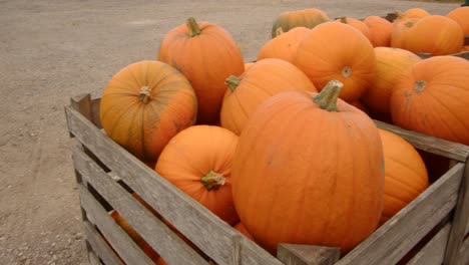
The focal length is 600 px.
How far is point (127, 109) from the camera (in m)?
1.758
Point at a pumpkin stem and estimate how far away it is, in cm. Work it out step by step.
Location: (329, 95)
Endpoints: (322, 107), (338, 80)
Apparent span = sqrt((338 - 322)**2 + (107 - 80)**2) = 31 px
Real span ~ 7.2 cm
Distance from the camera = focal length * real span / apparent span = 600 * 7.2 / 31 = 139.4 cm
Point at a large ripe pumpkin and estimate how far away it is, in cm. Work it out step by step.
Location: (309, 171)
Endpoints: (309, 92), (309, 243)
Apparent span = 243 - 92 = 151 px
Real span ~ 33.0 cm
Distance from the camera = focal length * real span / apparent span = 600 * 33.0 / 151 = 131.1 cm
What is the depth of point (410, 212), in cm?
138.7
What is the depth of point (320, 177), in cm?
129.0
